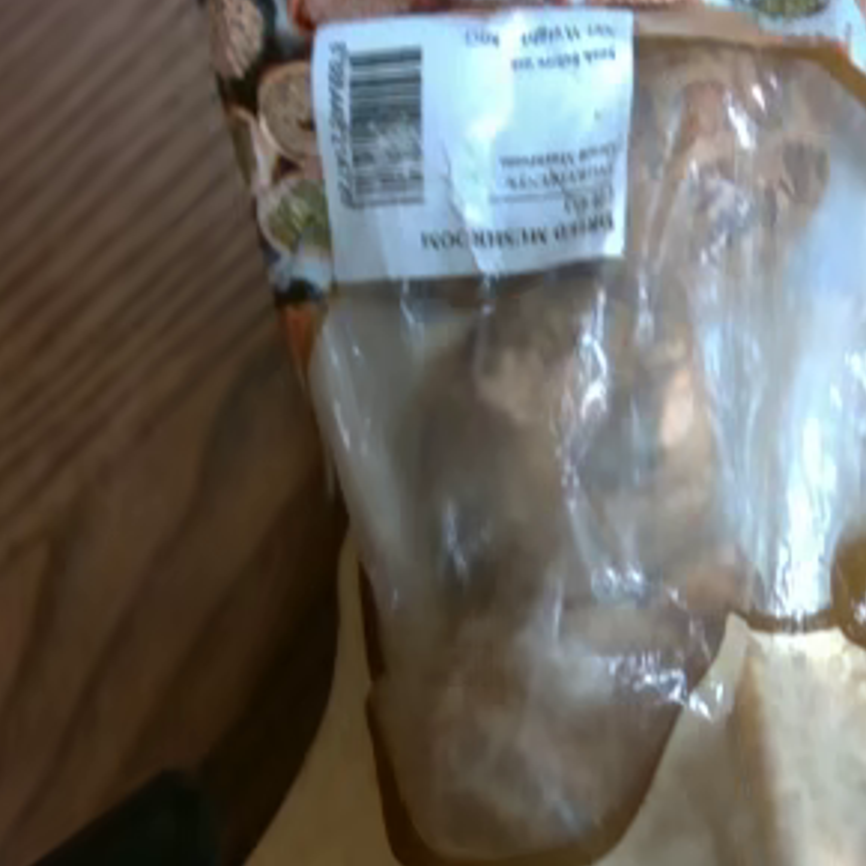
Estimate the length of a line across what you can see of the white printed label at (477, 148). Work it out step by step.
Actual size ≈ 3.4 cm
Edge pixels: (470, 16), (484, 272)
Apparent size = √((484 − 470)² + (272 − 16)²) = 256 px
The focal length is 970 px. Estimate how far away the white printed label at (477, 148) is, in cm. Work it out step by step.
Depth = focal length × actual size ÷ apparent size = 970 × 3.4 ÷ 256 = 12.9 cm
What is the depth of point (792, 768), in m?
0.144
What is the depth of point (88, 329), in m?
0.170
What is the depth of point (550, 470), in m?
0.140
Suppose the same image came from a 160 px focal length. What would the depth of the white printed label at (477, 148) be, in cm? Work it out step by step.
Depth = focal length × actual size ÷ apparent size = 160 × 3.4 ÷ 256 = 2.1 cm
